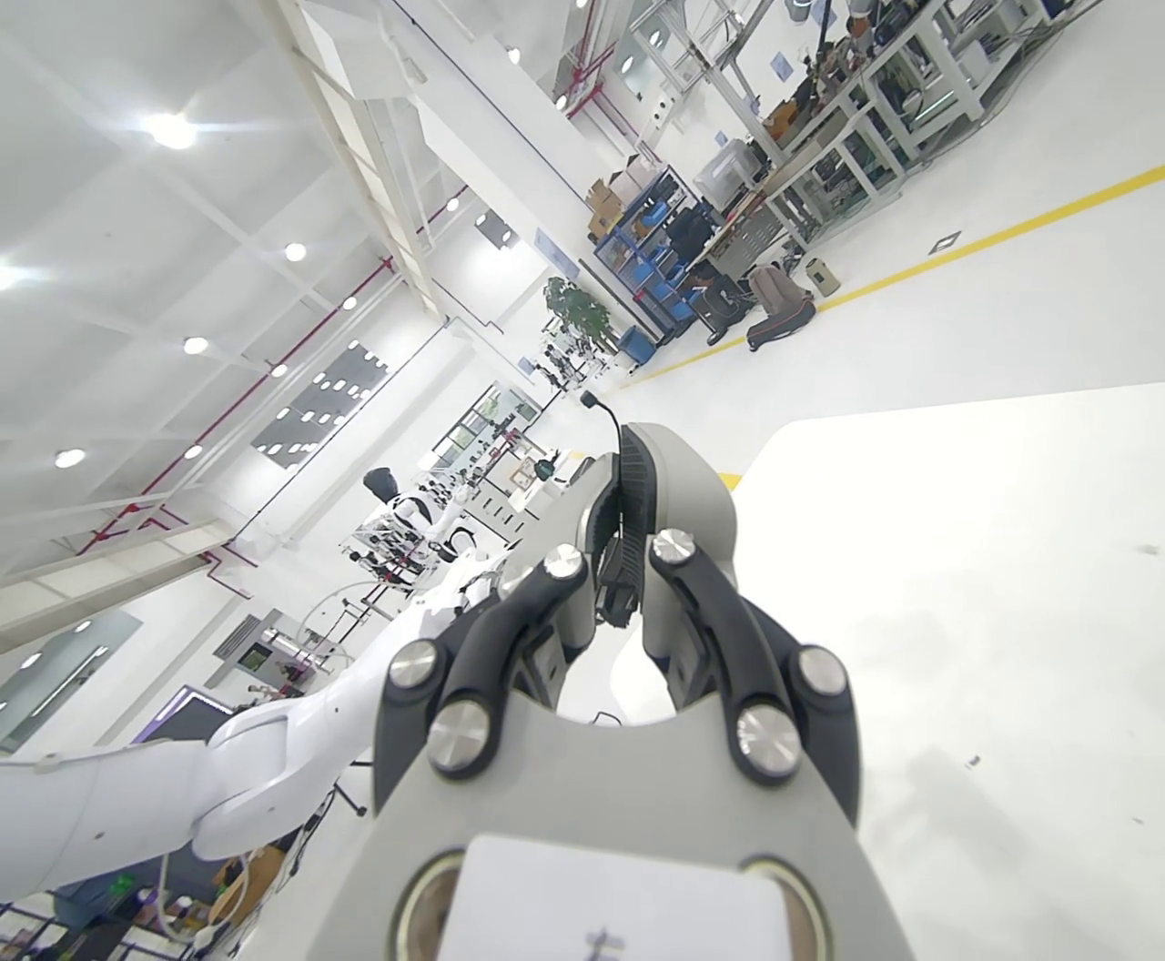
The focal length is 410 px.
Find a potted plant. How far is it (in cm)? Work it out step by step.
Position in the image: (568, 301)
Endpoints: (546, 285), (614, 336)
Size in pixels = sqrt((614 - 546)**2 + (336 - 285)**2) = 85 px
True size ~ 119.6 cm
Depth = focal length * true size / size in pixels = 410 * 119.6 / 85 = 576.9 cm
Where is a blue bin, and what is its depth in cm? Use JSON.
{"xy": [633, 341], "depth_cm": 558.9}
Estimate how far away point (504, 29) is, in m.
4.83
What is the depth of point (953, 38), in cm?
299.6
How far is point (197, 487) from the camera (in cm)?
651.3
